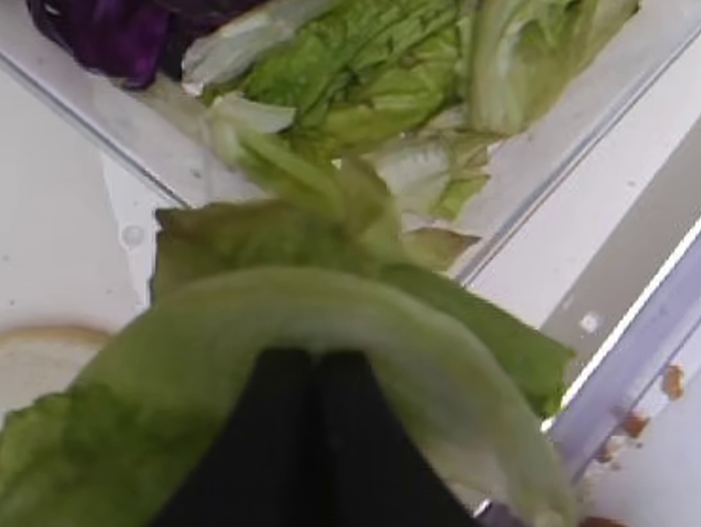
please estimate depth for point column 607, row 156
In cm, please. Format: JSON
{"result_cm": 26.8}
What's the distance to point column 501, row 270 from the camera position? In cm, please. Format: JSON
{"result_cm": 27.8}
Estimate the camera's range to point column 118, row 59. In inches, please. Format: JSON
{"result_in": 9.6}
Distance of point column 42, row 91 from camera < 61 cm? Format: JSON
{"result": true}
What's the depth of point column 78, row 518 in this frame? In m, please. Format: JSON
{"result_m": 0.111}
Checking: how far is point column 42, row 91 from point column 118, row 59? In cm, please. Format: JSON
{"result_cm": 3.5}
